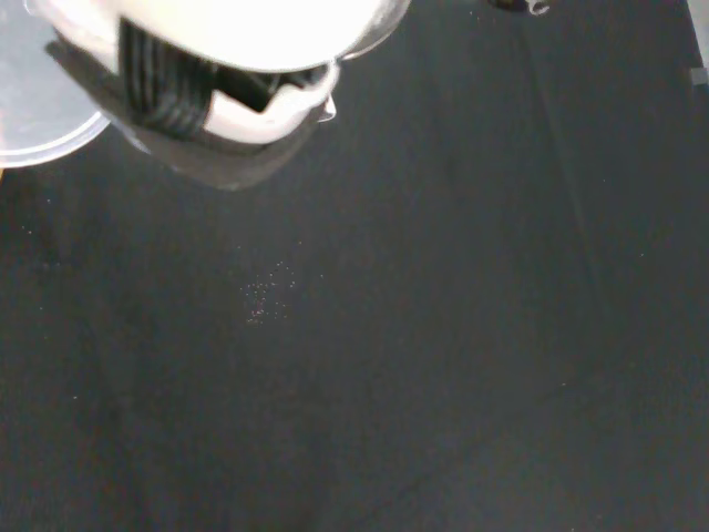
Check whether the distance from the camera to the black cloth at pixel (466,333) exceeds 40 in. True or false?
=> false
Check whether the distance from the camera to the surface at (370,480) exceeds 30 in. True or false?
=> false
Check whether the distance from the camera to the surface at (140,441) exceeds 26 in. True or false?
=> false
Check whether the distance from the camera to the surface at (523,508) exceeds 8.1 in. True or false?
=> true
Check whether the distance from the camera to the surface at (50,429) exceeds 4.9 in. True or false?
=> true
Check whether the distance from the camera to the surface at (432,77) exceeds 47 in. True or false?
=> false
